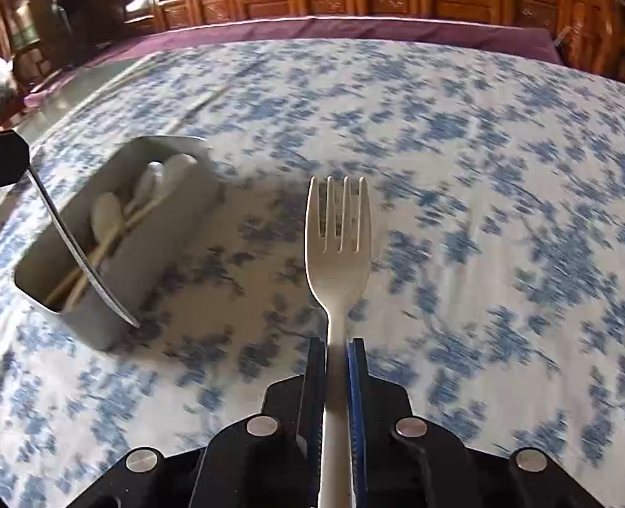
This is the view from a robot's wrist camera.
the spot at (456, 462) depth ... 6.5 centimetres.
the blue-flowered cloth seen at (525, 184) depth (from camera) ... 32.2 centimetres.
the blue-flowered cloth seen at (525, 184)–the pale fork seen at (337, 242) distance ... 26.7 centimetres.
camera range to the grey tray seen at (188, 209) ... 32.8 centimetres.
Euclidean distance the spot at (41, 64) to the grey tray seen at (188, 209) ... 177.6 centimetres.
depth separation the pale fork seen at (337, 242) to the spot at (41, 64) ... 118.6 centimetres.
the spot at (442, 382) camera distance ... 22.0 centimetres.
